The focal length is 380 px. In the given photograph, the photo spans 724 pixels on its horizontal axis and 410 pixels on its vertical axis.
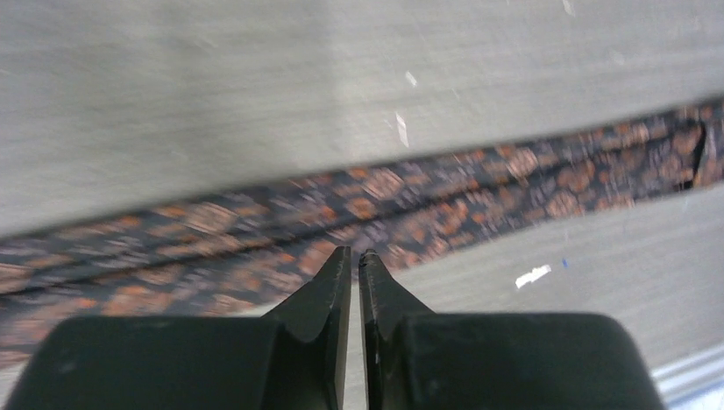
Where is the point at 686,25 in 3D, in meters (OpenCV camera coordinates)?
(0.196, -0.108, 0.230)

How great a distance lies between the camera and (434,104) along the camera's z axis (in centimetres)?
19.5

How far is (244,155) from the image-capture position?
0.17 meters

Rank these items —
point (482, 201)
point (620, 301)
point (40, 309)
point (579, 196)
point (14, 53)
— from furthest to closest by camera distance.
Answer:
point (620, 301) → point (579, 196) → point (482, 201) → point (40, 309) → point (14, 53)

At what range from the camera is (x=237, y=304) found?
190mm

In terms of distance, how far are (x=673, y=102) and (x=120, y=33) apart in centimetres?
31.5

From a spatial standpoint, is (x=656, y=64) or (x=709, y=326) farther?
(x=709, y=326)

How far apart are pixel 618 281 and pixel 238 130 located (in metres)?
0.30

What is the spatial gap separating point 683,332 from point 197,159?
17.86 inches

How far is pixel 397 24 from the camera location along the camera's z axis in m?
0.17

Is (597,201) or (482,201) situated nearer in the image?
(482,201)

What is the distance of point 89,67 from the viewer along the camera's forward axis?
144 millimetres

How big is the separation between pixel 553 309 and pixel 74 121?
12.37 inches

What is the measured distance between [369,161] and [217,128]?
7.4 centimetres

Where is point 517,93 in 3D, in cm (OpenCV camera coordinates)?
(8.5, -6.1, 20.8)

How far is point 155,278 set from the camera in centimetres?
17.2

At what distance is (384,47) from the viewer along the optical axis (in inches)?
6.96

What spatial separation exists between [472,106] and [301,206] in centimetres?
10.4

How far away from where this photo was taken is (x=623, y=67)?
0.740ft

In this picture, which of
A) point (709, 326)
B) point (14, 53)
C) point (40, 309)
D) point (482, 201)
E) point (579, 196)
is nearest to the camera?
point (14, 53)

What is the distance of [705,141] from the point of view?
0.839 ft

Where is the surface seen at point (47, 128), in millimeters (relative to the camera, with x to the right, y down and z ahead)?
(-122, -30, 146)

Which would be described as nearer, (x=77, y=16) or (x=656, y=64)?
(x=77, y=16)
